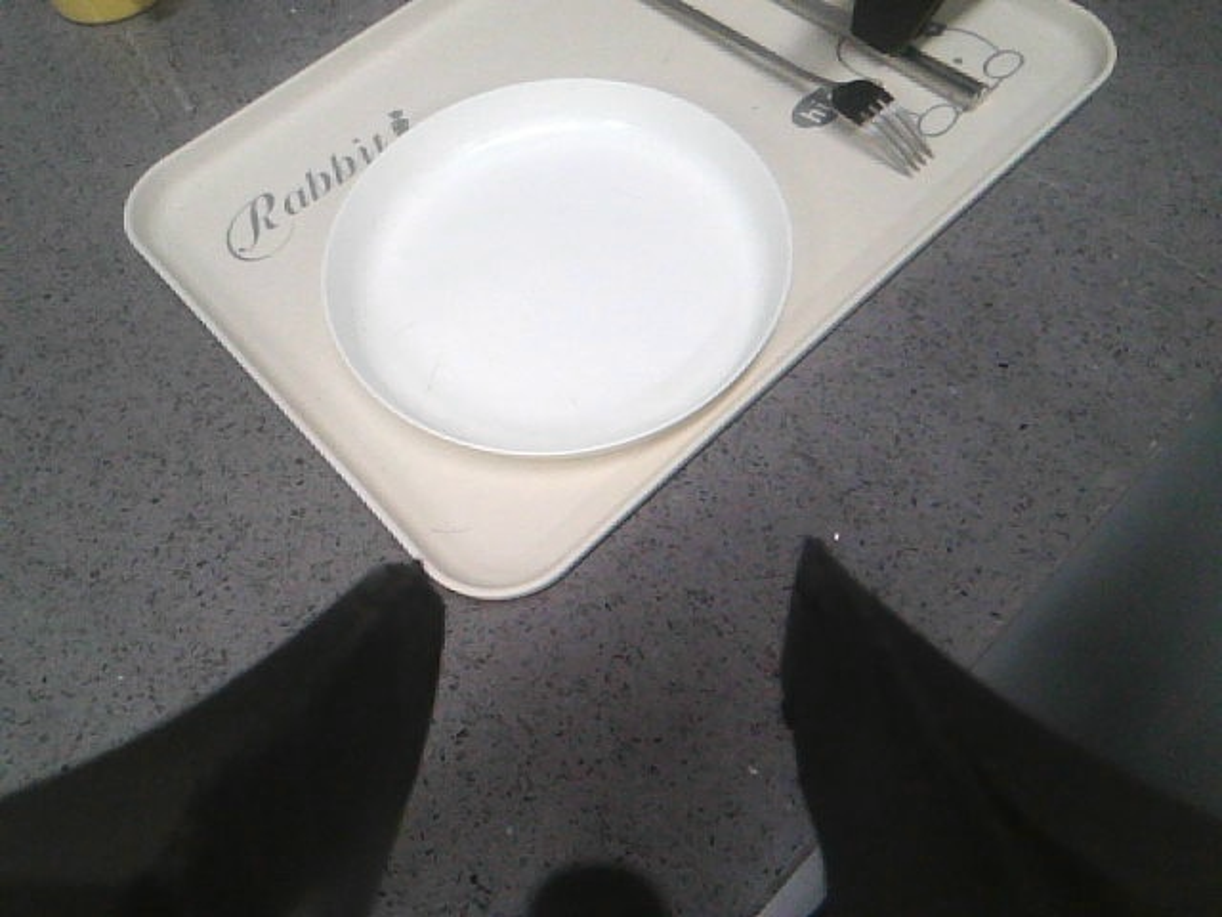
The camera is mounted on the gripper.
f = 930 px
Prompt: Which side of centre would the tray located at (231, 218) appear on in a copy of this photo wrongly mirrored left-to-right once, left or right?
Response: Right

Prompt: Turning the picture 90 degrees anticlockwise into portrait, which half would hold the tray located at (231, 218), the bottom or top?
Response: Bottom

